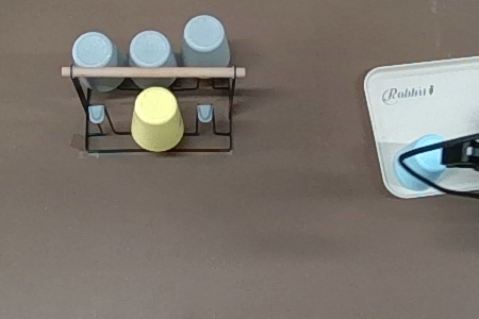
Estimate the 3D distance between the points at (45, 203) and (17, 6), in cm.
35.0
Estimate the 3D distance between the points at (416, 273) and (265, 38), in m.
0.445
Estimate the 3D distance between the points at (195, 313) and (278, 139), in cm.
30.1
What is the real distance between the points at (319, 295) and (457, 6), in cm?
54.6
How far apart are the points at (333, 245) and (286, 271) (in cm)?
8.3
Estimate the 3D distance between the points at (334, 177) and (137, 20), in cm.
42.0
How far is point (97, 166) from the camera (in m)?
1.100
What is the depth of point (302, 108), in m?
1.130
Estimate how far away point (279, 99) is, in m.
1.137
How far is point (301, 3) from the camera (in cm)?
119.2
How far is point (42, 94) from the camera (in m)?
1.141
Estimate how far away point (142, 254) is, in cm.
105.4
